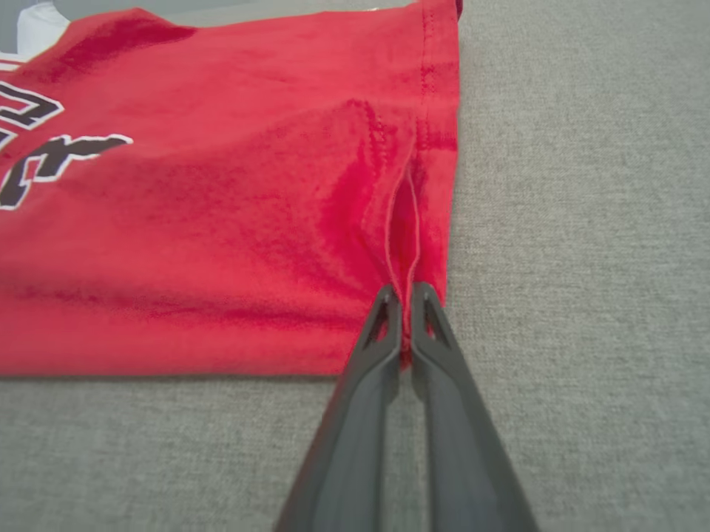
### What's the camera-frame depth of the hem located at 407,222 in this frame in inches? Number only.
4.9

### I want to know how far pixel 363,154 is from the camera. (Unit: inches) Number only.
5.6

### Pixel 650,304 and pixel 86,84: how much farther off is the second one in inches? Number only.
4.8

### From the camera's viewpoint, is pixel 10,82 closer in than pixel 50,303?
nope

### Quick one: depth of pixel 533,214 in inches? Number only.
5.1

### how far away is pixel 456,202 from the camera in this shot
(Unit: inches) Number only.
5.4

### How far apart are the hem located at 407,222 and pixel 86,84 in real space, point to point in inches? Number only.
8.7

